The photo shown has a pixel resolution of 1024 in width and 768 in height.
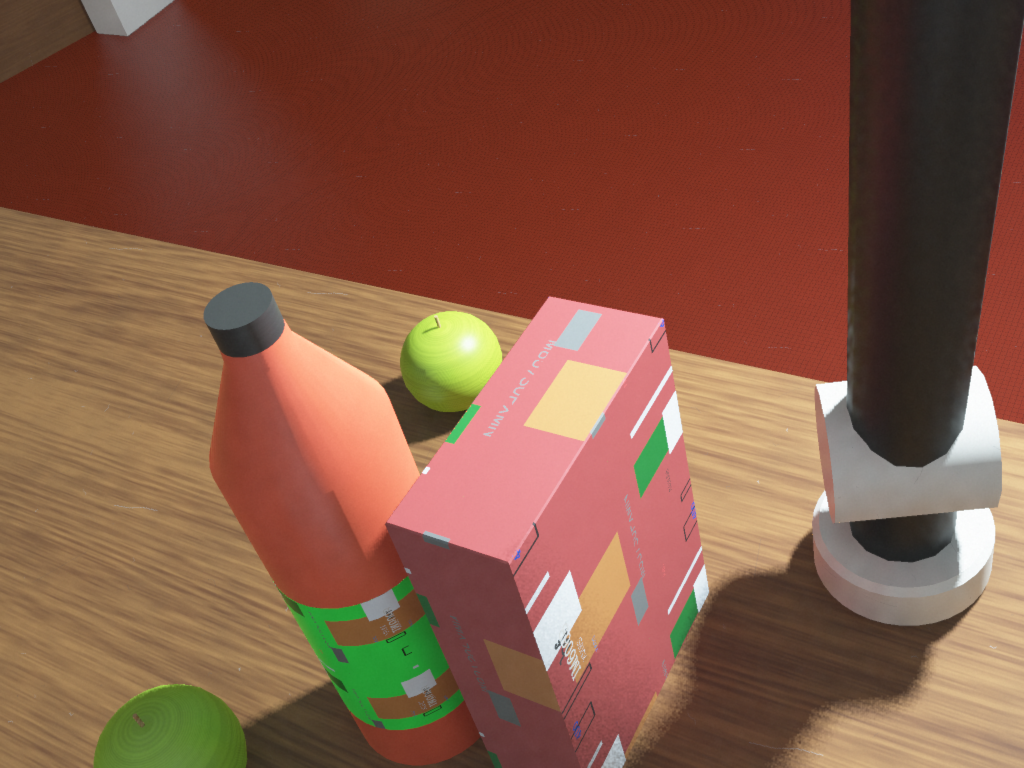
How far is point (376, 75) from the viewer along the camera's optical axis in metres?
2.74

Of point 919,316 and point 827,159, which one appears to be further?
point 827,159

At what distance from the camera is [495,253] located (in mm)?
2155

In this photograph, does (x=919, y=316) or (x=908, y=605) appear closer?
(x=919, y=316)

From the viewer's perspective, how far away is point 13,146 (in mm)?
2876

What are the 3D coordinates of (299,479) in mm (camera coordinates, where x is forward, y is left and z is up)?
(513, 92, -41)

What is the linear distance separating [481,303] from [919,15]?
5.520 ft

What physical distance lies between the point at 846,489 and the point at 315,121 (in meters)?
2.22

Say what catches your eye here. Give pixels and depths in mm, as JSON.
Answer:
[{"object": "bottle", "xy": [326, 518], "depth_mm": 526}]

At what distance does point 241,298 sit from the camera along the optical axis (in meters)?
0.50

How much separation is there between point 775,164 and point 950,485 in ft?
5.41

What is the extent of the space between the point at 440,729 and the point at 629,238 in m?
1.54

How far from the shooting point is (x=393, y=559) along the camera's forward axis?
1.844 ft

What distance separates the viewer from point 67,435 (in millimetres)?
952

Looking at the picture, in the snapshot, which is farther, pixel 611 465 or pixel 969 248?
pixel 611 465

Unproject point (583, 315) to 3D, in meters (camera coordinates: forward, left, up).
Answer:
(0.578, -0.035, 0.033)

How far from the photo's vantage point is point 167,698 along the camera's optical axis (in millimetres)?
654

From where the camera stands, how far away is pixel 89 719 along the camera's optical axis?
2.450 ft
